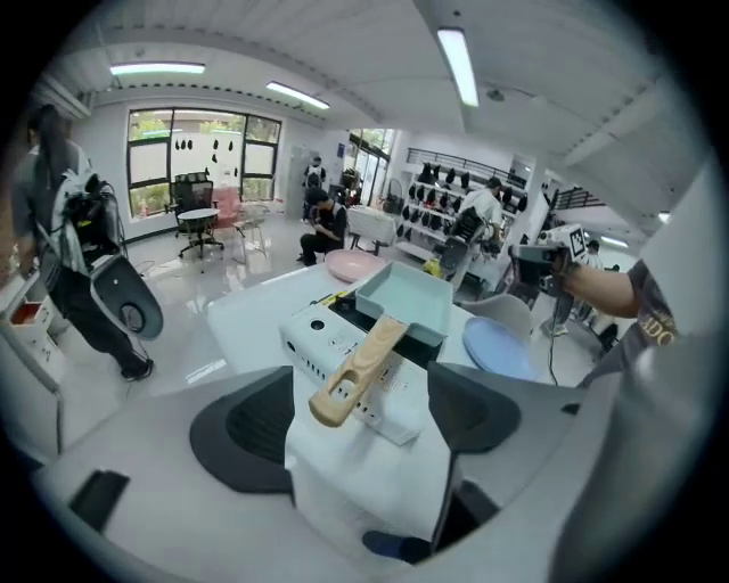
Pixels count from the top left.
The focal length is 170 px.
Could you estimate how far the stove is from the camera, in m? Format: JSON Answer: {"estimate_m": 0.27}
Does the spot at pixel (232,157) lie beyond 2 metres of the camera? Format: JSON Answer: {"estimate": true}
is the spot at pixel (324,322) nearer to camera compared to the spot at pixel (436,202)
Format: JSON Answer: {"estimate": true}
